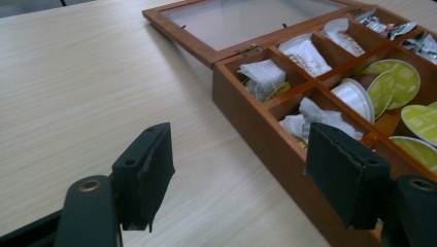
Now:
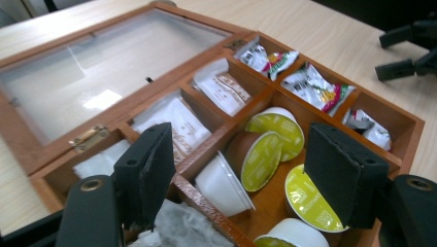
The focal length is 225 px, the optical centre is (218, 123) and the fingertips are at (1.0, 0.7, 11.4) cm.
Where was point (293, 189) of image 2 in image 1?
[409, 117]
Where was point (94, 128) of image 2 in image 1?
[251, 45]
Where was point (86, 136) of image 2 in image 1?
[247, 48]
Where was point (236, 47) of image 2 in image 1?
[356, 14]
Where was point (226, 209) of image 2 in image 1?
[357, 112]
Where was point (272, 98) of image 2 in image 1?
[389, 54]
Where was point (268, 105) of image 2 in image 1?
[385, 58]
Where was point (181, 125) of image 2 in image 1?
[310, 60]
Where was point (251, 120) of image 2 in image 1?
[369, 67]
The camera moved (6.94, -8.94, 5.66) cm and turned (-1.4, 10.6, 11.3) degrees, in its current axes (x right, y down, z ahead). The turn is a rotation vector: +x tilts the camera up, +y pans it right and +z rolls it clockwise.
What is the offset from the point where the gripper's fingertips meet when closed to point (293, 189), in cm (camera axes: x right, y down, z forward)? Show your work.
Same point in image 1: (409, 117)
Lens distortion: small
Without the rotation = (409, 117) rotated by (1.4, -10.6, -11.3) degrees = (342, 83)
Parallax in y = 83 − 189 = -106 px
Pixels from centre = 83 − 123 = -40 px
Depth = (focal length × move down − pixels from centre × move ahead) / parallax = (225 × (-8.94) − (-40) × 5.66) / (-106) = (-2011.5 − (-226.4)) / (-106) = -1785.1 / (-106) = 16.8 cm
Right of the camera = (x − centre x) × depth / focal length = (293 − 218) × 16.8 / 225 = 5.6 cm
Down from the camera = (y − centre y) × depth / focal length = (189 − 123) × 16.8 / 225 = 4.9 cm
Offset = (right, down, depth) − fingertips = (5.6, 4.9, 16.8) − (1.0, 0.7, 11.4) = (4.6, 4.2, 5.4) cm
Would closing now pinch that exact spot? no
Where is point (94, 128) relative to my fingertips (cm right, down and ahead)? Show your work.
Same point in image 1: (251, 45)
Lens distortion: small
Without the rotation = (251, 45) rotated by (1.4, -10.6, -11.3) degrees = (193, 38)
Parallax in x = 193 − 94 = 99 px
Pixels from centre = 193 − 218 = -25 px
Depth = (focal length × move right − pixels from centre × move ahead) / parallax = (225 × 6.94 − (-25) × 5.66) / 99 = (1561.5 − (-141.5)) / 99 = 1703 / 99 = 17.2 cm
Right of the camera = (x − centre x) × depth / focal length = (94 − 218) × 17.2 / 225 = -9.5 cm
Down from the camera = (y − centre y) × depth / focal length = (128 − 123) × 17.2 / 225 = 0.4 cm
Offset = (right, down, depth) − fingertips = (-9.5, 0.4, 17.2) − (1.0, 0.7, 11.4) = (-10.5, -0.3, 5.8) cm
Would closing now pinch that exact spot? no
